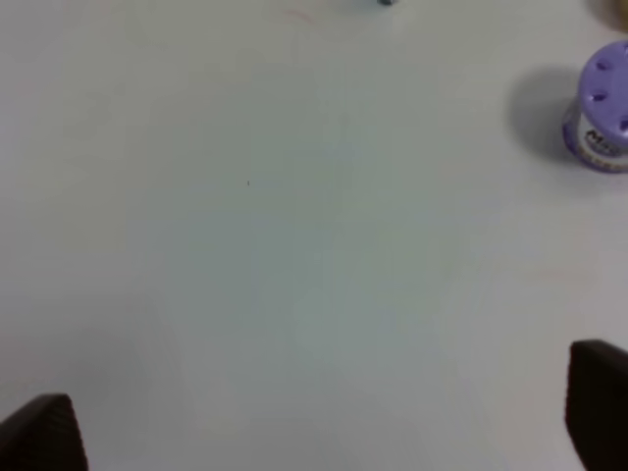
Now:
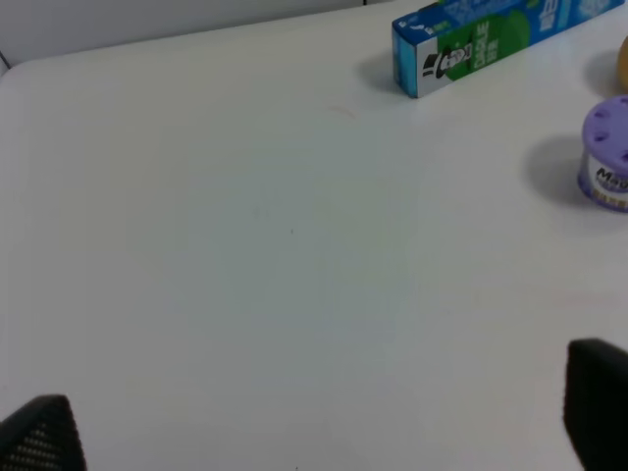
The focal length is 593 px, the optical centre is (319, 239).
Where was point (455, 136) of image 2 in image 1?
[434, 61]
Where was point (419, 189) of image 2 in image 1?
[390, 132]
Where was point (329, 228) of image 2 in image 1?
[289, 178]
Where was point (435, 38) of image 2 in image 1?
out of view
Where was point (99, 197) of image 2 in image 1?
[15, 125]
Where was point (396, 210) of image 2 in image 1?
[364, 158]
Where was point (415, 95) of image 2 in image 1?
[390, 1]
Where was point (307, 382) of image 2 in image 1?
[267, 363]
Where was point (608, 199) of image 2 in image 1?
[594, 159]
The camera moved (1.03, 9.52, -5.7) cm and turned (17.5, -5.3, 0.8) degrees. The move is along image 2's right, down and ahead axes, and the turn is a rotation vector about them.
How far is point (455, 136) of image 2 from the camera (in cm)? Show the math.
Match in image 1: (434, 61)
Lens distortion: small
With the camera's turn undone = (434, 61) rotated by (-17.5, 5.3, -0.8) degrees = (485, 244)
Disparity in y = 244 − 136 = 108 px
Pixels from centre = 244 − 239 = 5 px
Depth = (focal length × move down − pixels from centre × move ahead) / disparity = (593 × 9.52 − 5 × (-5.7)) / 108 = (5645.36 − (-28.5)) / 108 = 5673.86 / 108 = 52.5 cm
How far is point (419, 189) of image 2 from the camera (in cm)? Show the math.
Match in image 1: (390, 132)
Lens distortion: small
With the camera's turn undone = (390, 132) rotated by (-17.5, 5.3, -0.8) degrees = (446, 313)
Disparity in y = 313 − 189 = 124 px
Pixels from centre = 313 − 239 = 74 px
Depth = (focal length × move down − pixels from centre × move ahead) / disparity = (593 × 9.52 − 74 × (-5.7)) / 124 = (5645.36 − (-421.8)) / 124 = 6067.16 / 124 = 48.9 cm
